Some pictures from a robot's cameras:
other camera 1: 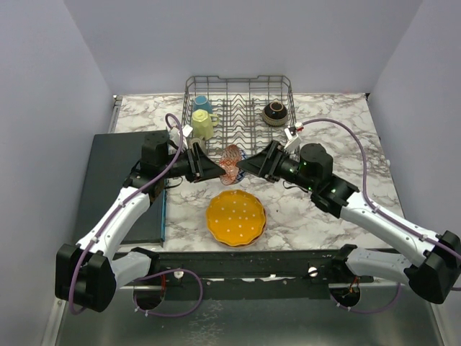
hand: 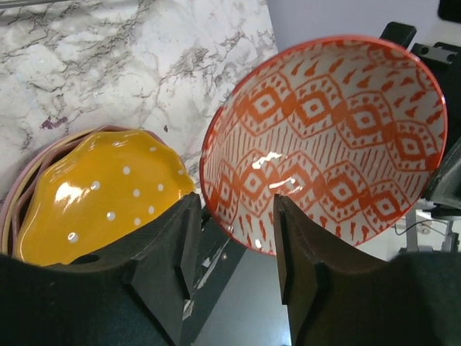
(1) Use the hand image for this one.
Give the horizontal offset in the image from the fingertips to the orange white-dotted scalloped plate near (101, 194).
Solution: 12.6 centimeters to the left
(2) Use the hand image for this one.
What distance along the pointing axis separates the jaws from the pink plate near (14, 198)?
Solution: 4.3 centimeters
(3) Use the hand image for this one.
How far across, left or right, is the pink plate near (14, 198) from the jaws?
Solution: 17.0 centimeters to the left
